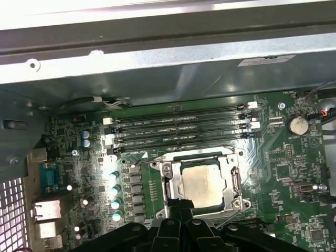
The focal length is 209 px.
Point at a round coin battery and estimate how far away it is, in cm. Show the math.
Location: (297, 125)
Endpoints: (297, 115), (297, 135)
Apparent span = 135 − 115 = 20 px
Real span ≈ 2.2 cm
Distance from the camera = focal length × real span / apparent span = 209 × 2.2 / 20 = 23.0 cm
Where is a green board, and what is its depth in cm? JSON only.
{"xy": [294, 173], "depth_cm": 22.9}
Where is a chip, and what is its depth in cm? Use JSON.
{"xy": [202, 183], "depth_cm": 21.7}
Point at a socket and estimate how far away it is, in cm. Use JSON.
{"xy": [168, 185], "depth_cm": 21.9}
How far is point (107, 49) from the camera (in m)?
0.075
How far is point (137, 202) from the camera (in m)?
0.221
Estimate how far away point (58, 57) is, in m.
0.074
